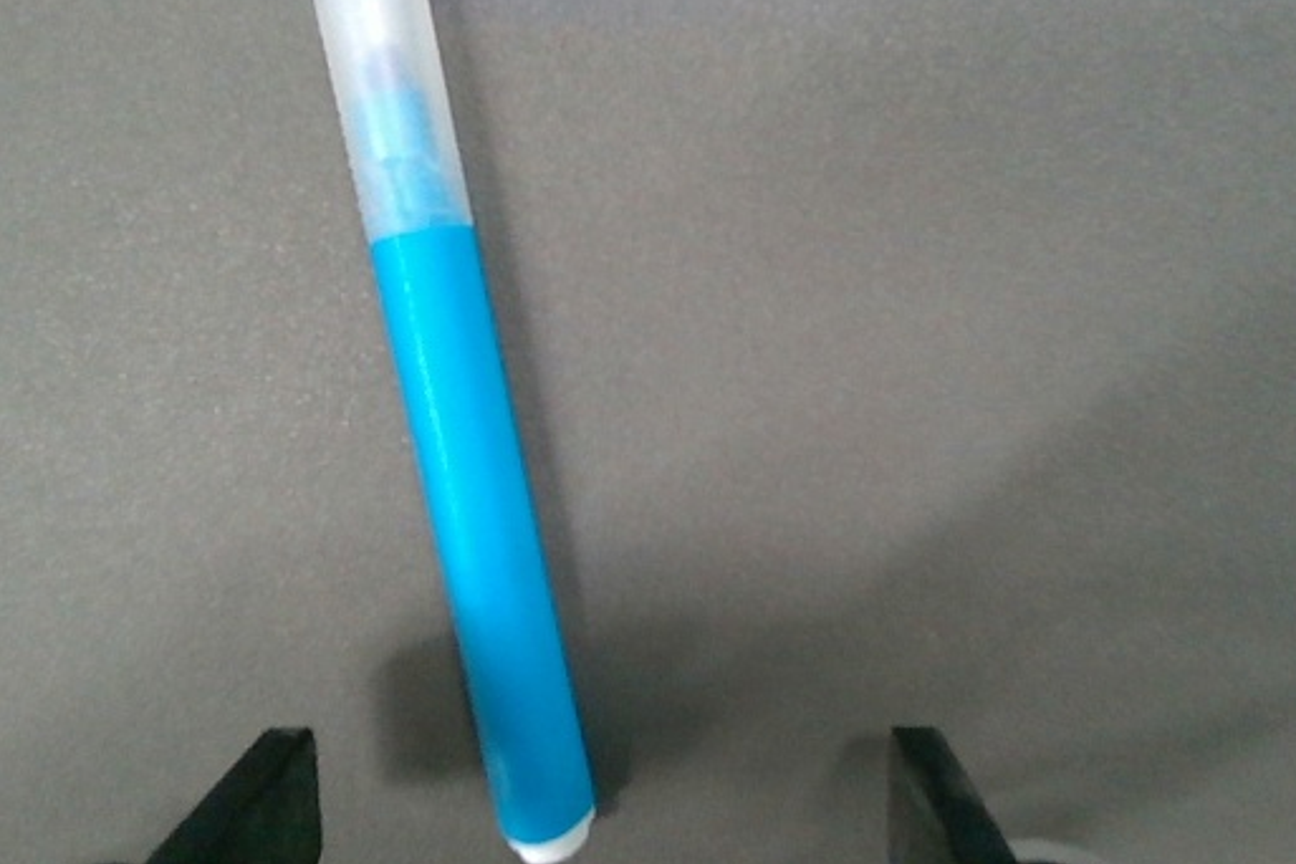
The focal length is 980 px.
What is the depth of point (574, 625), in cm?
15.3
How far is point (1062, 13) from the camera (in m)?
0.134
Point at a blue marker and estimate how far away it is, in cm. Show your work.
Position in the image: (375, 16)
Opposite edges: (410, 423), (509, 403)
Size in pixels = √((509 − 410)² + (423 − 403)²) = 101 px
Real size ≈ 1.4 cm
Depth = focal length × real size / size in pixels = 980 × 1.4 / 101 = 13.6 cm
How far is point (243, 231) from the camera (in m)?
0.145
